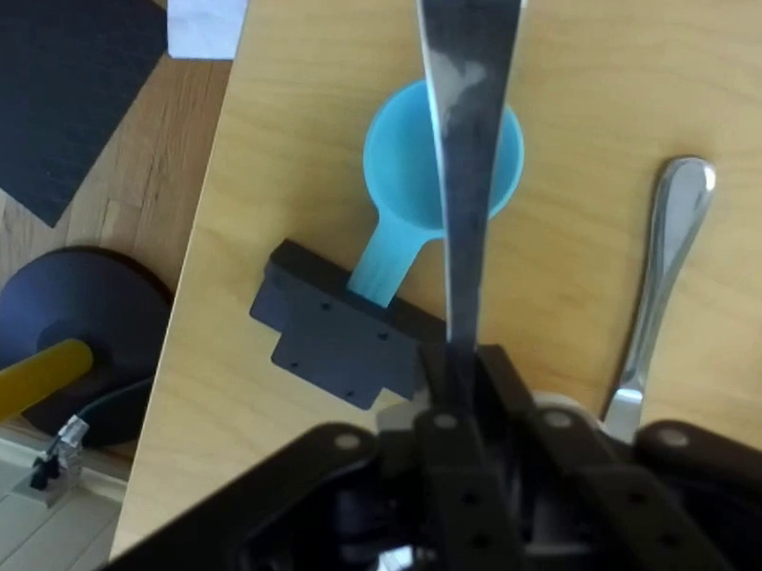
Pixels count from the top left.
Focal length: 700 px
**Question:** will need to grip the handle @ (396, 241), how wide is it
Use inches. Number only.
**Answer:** 0.9

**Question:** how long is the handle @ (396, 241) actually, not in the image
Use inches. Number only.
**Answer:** 1.6

